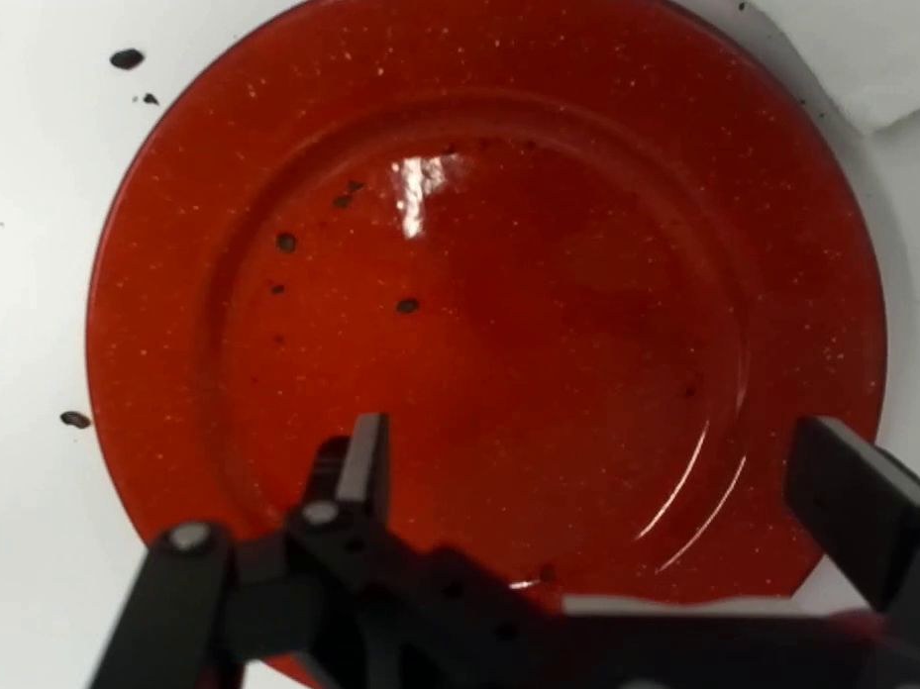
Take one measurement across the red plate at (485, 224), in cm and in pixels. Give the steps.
Actual span ≈ 24.9 cm
Edges: (91, 296), (882, 302)
Span in the image = √((882 - 91)² + (302 - 296)²) = 791 px
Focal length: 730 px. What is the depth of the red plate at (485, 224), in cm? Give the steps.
Distance from the camera = focal length · actual span / span in the image = 730 · 24.9 / 791 = 23.0 cm
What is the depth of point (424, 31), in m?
0.212
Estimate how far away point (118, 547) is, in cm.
30.3
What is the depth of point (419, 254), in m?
0.244
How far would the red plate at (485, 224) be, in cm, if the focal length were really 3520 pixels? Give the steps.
Distance from the camera = focal length · actual span / span in the image = 3520 · 24.9 / 791 = 110.8 cm
